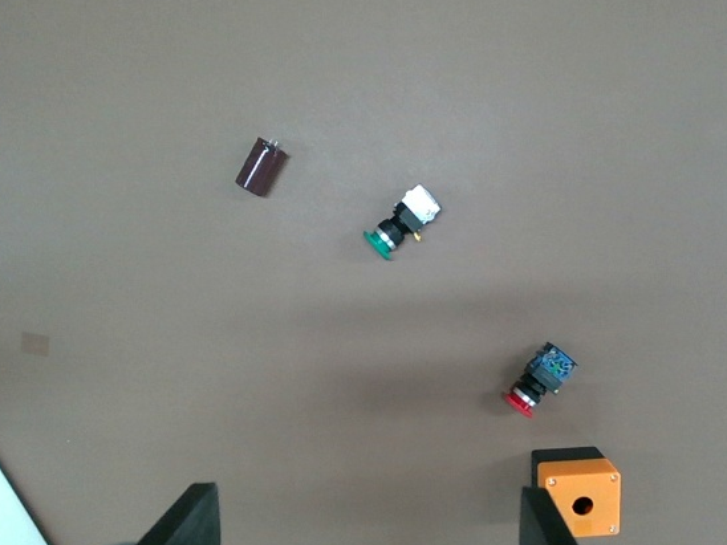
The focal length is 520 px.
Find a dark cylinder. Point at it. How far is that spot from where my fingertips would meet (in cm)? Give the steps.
Where the fingertips would meet: pixel (374, 497), depth ≈ 16.4 cm
Dark cylinder: pixel (260, 166), depth ≈ 50.4 cm
Ahead = object depth − fingertip depth = 50.4 − 16.4 = 34.0 cm
Right of the fingertips ≈ -13.4 cm
Down from the fingertips ≈ -20.2 cm
Distance = √(ahead² + right² + down²) = √(34.0² + (-13.4)² + (-20.2)²) = 41.8 cm
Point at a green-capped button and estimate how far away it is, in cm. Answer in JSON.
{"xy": [401, 223], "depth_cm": 51.5}
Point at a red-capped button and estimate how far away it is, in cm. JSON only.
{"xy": [540, 381], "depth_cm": 53.9}
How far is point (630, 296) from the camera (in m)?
0.55
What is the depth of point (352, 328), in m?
0.56
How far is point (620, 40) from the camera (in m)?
0.51
